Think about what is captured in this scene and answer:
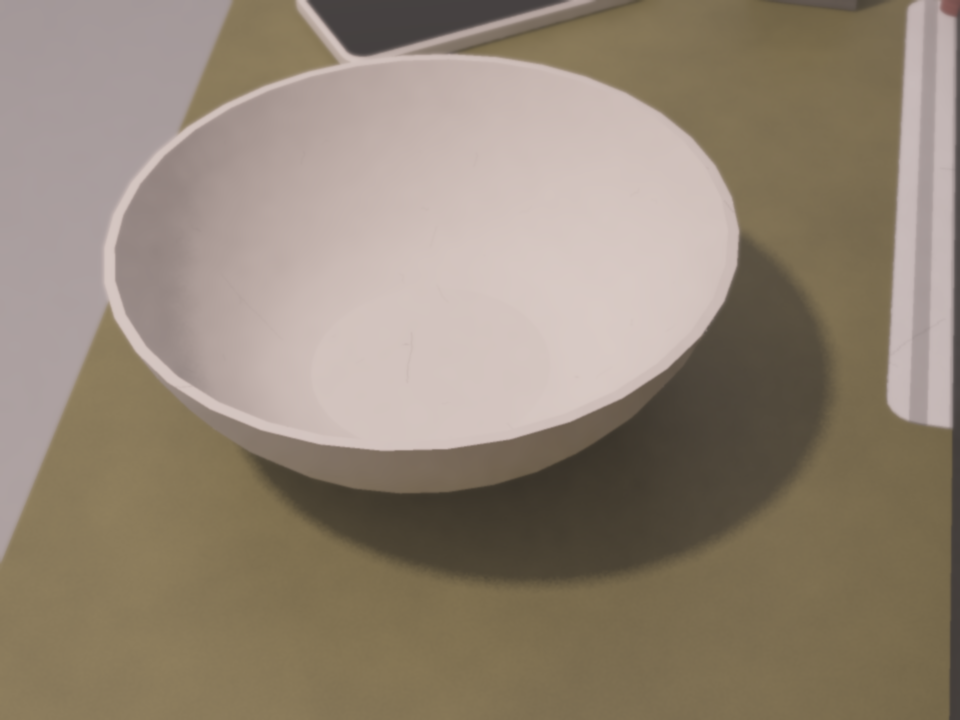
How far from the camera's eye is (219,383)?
0.435m

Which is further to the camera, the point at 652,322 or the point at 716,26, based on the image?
the point at 716,26

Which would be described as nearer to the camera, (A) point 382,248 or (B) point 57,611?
(B) point 57,611

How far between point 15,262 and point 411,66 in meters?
1.369

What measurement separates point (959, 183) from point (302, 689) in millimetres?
284

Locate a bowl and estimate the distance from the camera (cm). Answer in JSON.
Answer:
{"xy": [422, 267], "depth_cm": 49.3}

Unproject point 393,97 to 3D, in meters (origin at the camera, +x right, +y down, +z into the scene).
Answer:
(-0.028, -0.085, 0.491)

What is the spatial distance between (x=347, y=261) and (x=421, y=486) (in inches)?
5.04

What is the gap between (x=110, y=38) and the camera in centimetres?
211.6

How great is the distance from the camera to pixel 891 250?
19.78 inches

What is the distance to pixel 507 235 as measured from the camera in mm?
493

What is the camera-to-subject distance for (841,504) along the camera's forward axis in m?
0.422

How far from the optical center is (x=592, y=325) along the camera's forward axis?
466 millimetres

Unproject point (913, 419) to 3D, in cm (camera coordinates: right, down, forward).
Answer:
(12.7, 1.7, 44.4)

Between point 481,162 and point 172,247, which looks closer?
point 172,247

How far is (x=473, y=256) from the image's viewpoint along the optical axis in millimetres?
494

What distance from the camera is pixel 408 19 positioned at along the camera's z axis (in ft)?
1.980

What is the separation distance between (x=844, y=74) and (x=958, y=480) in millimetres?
221
